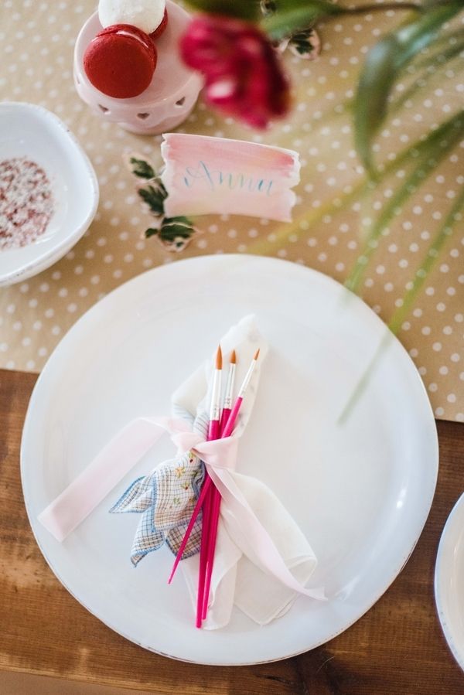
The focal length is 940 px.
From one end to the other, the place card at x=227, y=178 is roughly 8.8 cm.
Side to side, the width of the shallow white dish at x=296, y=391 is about 27.1 cm.
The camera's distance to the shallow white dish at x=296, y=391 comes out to 63.2 cm.
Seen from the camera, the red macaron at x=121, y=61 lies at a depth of 61.2 cm.
